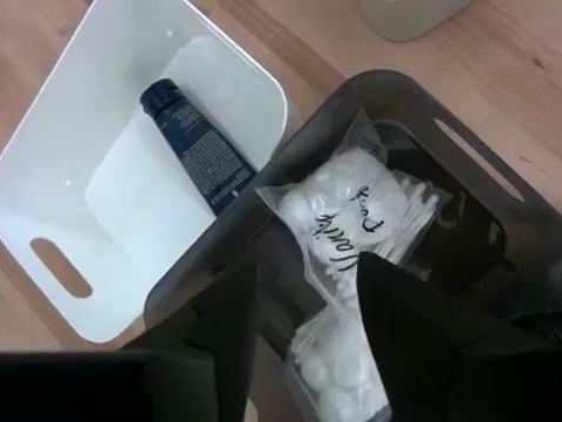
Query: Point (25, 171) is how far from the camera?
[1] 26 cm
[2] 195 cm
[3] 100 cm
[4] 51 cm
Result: [1] 26 cm
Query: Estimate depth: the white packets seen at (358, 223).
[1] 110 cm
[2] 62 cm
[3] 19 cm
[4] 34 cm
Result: [3] 19 cm
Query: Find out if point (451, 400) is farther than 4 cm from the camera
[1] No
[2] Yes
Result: [2] Yes
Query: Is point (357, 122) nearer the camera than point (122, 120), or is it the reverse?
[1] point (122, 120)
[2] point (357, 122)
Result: [2] point (357, 122)
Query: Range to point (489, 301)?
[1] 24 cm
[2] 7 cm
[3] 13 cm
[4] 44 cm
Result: [1] 24 cm
